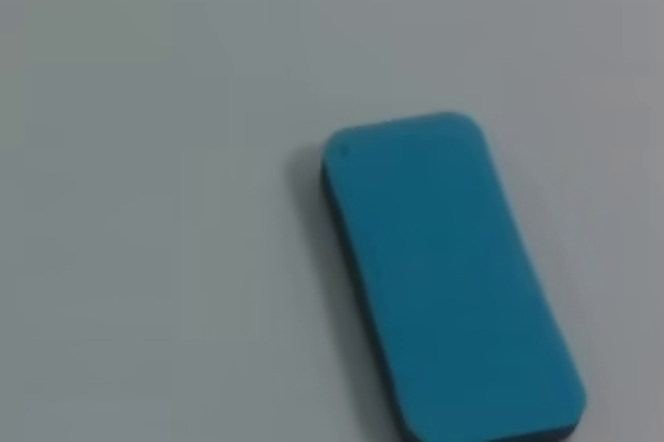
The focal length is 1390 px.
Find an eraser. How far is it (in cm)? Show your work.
Location: (484, 385)
Endpoints: (364, 318), (529, 263)
Apparent span = sqrt((529 - 364)^2 + (318 - 263)^2) = 174 px
True span ≈ 5.1 cm
Distance from the camera = focal length * true span / apparent span = 1390 * 5.1 / 174 = 40.7 cm
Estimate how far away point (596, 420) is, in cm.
39.3
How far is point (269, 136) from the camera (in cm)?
44.3
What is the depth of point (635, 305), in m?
0.411
